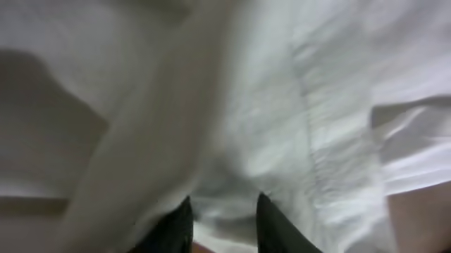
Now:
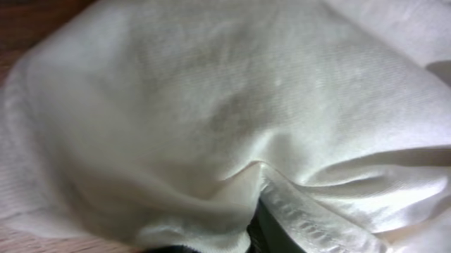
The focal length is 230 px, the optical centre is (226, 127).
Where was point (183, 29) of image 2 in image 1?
out of view
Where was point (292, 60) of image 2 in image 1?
out of view
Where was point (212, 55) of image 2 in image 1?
out of view
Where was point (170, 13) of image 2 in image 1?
out of view
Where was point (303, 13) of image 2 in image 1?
out of view
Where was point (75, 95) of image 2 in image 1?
out of view
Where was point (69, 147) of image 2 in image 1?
out of view
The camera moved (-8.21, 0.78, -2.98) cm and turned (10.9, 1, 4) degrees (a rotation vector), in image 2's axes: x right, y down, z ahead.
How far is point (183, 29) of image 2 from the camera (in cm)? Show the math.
Same point in image 1: out of view, so can't triangulate
Depth ≈ 7.1 cm
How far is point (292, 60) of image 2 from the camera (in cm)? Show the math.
Same point in image 1: out of view, so can't triangulate
Depth ≈ 8.1 cm
